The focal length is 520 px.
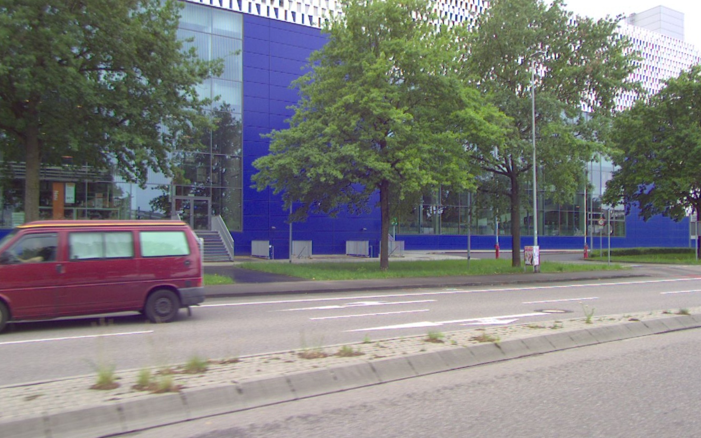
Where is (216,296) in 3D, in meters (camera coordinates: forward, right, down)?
(10.29, -2.72, 1.49)

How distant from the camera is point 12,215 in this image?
29.3 m

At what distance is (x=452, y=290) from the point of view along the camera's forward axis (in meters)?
15.6

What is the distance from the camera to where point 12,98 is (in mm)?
18340

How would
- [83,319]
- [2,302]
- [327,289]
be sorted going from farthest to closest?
[327,289], [83,319], [2,302]

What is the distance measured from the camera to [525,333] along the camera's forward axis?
6.96 m

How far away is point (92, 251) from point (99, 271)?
0.38 metres

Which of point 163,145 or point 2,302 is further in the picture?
point 163,145

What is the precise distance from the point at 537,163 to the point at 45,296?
28.3 meters

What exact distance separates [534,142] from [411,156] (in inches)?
322

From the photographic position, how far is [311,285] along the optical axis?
16.8 m

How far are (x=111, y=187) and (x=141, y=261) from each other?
38.8 m

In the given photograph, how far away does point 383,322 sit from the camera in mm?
8885

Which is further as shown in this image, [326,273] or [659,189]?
[659,189]

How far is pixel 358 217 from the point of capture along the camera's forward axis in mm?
41966

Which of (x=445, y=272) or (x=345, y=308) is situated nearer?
(x=345, y=308)

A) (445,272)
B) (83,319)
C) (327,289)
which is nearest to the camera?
(83,319)

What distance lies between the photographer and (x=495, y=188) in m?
30.9

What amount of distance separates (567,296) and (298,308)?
706 cm

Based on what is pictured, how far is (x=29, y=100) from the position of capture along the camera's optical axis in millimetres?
18035

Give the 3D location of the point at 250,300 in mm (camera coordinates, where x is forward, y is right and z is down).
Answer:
(12808, -2504, 1954)

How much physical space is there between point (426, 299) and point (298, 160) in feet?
39.7

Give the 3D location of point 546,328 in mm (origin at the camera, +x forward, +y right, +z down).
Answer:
(7263, 2644, 1437)
